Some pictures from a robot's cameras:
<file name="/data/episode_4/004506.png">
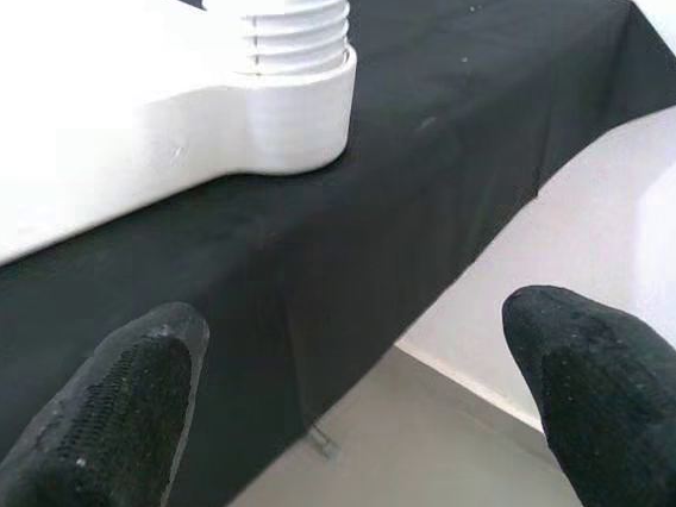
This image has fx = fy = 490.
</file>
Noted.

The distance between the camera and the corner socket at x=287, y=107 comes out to 20.2 cm.
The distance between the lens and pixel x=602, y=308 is 8.1 cm.
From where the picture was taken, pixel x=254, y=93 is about 20.1 cm away.
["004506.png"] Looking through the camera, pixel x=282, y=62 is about 20.0 cm away.
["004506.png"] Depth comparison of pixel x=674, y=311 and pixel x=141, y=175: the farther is pixel x=674, y=311.
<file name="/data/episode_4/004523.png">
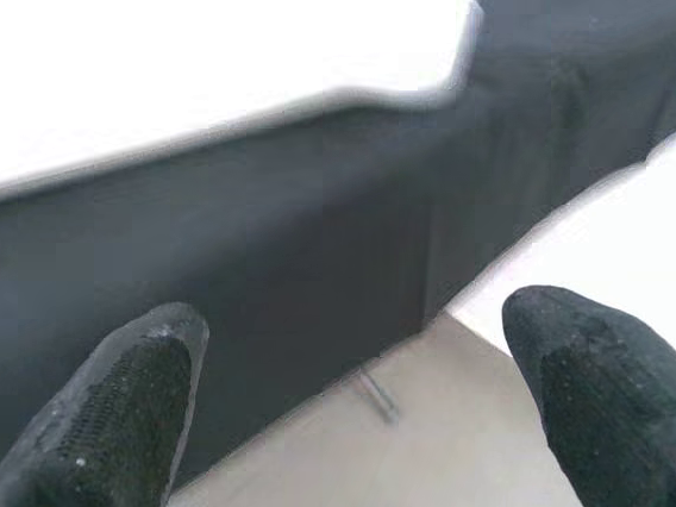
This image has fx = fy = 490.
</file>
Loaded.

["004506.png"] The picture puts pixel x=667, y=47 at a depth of 48.4 cm.
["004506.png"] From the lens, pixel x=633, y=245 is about 62.1 cm away.
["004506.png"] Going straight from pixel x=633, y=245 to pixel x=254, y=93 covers 58.9 cm.
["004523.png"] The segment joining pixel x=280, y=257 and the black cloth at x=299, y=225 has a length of 1.4 cm.
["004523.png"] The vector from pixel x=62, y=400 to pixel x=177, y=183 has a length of 12.3 cm.
